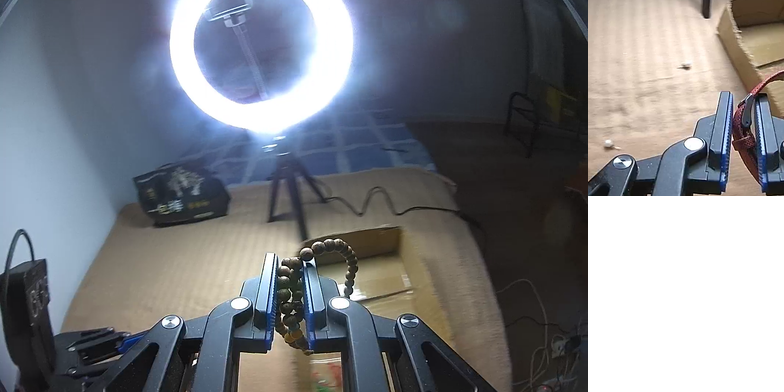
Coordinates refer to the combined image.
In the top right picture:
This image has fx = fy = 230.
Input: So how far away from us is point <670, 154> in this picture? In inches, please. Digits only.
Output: 3.2
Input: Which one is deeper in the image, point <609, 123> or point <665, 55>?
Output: point <665, 55>
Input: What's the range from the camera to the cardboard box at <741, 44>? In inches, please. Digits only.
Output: 10.0
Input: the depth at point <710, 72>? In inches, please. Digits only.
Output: 12.0
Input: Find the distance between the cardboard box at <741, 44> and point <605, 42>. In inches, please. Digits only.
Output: 7.3
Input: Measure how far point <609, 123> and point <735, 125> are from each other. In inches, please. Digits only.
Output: 7.5
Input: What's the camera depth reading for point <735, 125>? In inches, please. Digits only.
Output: 4.1
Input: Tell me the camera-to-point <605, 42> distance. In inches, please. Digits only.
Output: 11.9
